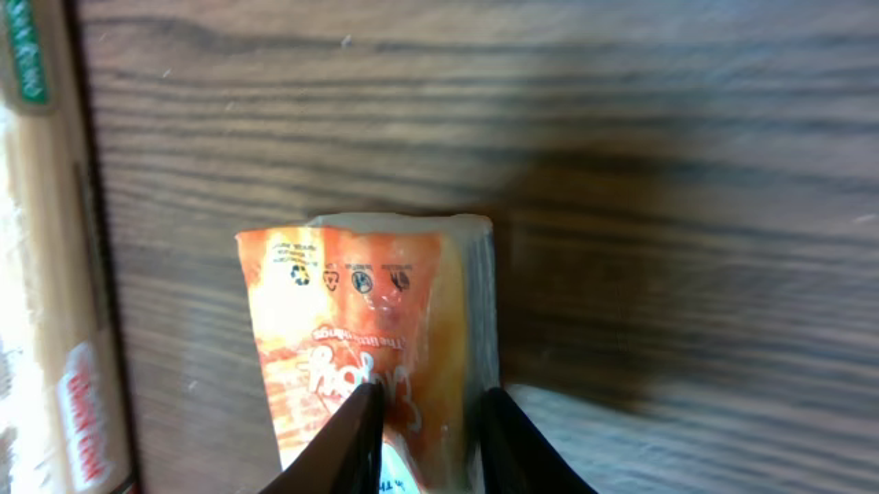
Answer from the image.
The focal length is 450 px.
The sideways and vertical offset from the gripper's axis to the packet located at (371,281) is 0.012 m to the left and 0.029 m up.
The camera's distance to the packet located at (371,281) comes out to 0.087 m.
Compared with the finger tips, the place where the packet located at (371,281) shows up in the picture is higher.
